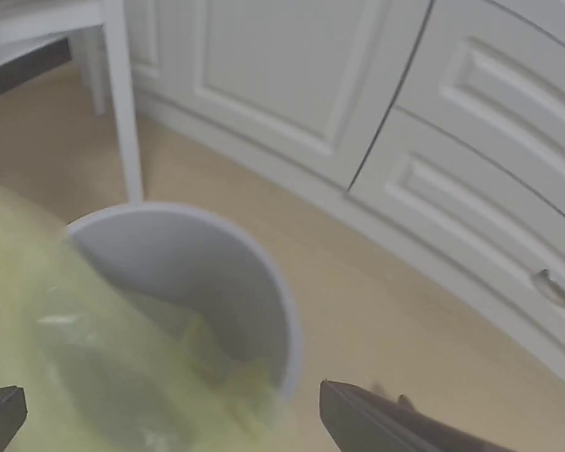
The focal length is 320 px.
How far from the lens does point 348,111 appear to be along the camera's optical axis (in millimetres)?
506

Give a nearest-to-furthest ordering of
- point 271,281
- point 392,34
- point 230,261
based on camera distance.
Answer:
point 271,281, point 230,261, point 392,34

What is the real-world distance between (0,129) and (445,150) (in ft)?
3.19

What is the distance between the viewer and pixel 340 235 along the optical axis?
644 mm

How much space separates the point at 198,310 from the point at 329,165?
350 mm

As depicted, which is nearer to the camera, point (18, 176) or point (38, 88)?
point (18, 176)

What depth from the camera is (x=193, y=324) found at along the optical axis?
292 mm

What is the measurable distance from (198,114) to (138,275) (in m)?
0.44

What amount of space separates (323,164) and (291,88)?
14.3 centimetres

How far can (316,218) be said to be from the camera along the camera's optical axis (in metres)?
0.66

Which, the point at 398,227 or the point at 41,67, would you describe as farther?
the point at 41,67

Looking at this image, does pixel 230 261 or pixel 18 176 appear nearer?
pixel 230 261

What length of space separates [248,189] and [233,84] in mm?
208

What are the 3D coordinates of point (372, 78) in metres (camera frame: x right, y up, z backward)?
(0.138, 0.206, -0.455)

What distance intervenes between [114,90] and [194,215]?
22.2cm

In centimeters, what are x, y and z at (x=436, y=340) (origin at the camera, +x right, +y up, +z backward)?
(28.0, -19.2, -55.9)

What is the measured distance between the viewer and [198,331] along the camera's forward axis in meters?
0.29

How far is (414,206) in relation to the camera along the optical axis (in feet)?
1.81

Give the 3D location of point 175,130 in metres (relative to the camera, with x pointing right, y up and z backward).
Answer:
(-0.245, 0.232, -0.720)

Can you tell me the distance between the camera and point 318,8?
1.375ft

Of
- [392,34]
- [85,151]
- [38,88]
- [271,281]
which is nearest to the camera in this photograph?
[271,281]

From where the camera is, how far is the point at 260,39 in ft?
1.59

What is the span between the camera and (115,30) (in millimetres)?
298
